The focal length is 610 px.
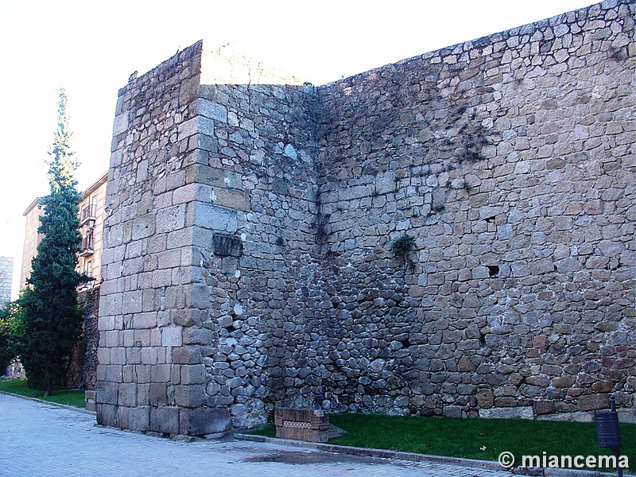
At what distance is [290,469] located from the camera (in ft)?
22.4

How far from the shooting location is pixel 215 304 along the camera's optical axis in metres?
9.54

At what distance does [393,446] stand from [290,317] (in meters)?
3.59

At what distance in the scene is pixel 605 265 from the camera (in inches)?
340

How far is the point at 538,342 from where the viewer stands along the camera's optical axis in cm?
893

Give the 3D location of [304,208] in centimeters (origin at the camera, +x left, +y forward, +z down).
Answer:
(26, 1148, -56)

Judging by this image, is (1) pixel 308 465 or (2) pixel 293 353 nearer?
(1) pixel 308 465

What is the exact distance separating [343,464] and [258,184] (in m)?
5.18

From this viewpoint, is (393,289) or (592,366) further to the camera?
(393,289)

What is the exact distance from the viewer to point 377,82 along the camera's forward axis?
11.4 m

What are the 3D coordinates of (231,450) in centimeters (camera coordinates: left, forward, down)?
(117, 821, 286)

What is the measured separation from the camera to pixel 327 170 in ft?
38.7

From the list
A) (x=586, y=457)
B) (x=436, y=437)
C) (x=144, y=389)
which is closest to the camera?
(x=586, y=457)

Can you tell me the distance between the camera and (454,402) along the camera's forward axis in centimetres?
949

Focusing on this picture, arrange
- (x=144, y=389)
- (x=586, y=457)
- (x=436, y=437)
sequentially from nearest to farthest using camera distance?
(x=586, y=457), (x=436, y=437), (x=144, y=389)

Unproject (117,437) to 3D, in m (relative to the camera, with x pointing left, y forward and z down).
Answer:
(3.11, 9.41, 3.08)

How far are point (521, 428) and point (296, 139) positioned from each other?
643cm

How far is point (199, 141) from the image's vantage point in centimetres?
979

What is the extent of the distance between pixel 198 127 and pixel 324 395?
5.12 meters

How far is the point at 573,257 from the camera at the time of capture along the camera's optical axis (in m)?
8.87

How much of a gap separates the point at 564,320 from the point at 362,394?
3.58 m

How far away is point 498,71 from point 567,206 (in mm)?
2554

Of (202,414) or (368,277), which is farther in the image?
(368,277)
